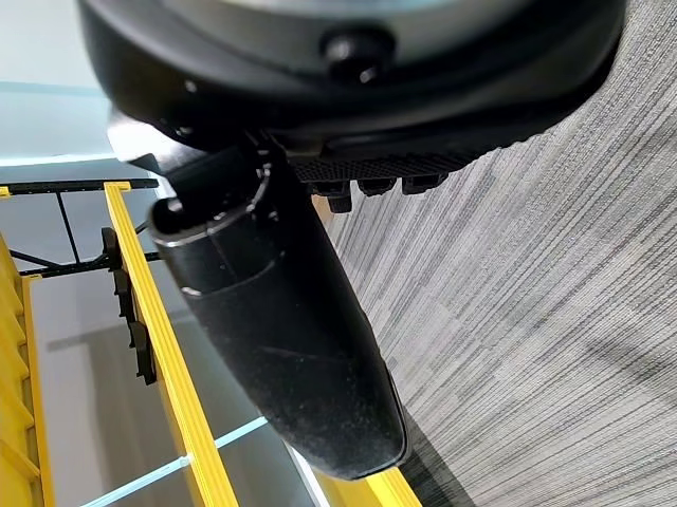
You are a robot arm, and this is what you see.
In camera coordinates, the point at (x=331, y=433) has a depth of 9.0 centimetres.
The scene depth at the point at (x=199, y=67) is 4.6 centimetres.
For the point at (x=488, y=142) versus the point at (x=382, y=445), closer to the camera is the point at (x=488, y=142).
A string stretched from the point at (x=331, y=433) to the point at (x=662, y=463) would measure 75.5 centimetres.
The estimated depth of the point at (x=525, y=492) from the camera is 73.3 centimetres.
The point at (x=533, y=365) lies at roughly 66.9 centimetres from the camera.
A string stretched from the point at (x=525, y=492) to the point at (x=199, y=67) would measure 100.0 centimetres.
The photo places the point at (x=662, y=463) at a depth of 51.6 centimetres.
